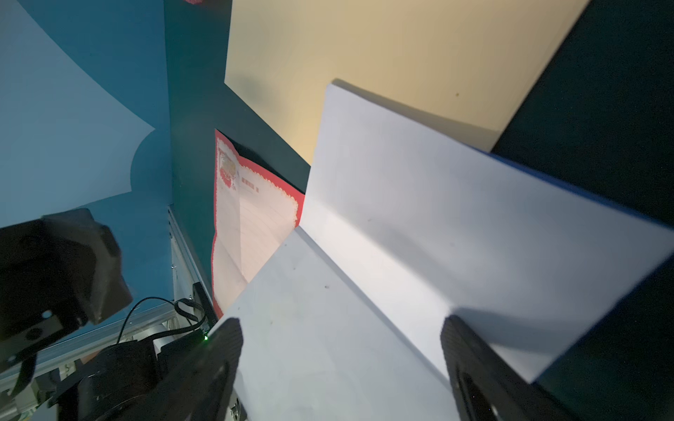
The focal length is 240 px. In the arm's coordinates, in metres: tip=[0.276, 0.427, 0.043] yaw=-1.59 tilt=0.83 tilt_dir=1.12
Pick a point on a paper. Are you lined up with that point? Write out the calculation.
Paper: at (448, 233)
Where the gripper would land if lowered straight down: (385, 299)
Error right in the picture: about 0.028 m
Error up in the picture: about 0.039 m
Picture right, in the arm's axes = (cos(yaw), sin(yaw)) = (cos(-1.59), sin(-1.59)) = (-0.019, -1.000)
Picture up, in the arm's axes = (-sin(yaw), cos(yaw)) = (1.000, -0.019)
Move = error right * picture right + error up * picture up = 0.028 * (-0.019, -1.000) + 0.039 * (1.000, -0.019) = (0.038, -0.029) m
Goal = tip + move = (0.276, 0.427) + (0.038, -0.029) = (0.314, 0.398) m
Distance to move = sqrt(0.038^2 + (-0.029)^2) = 0.048 m
Lined up (within 0.02 m)? 0.048 >= 0.02, so no
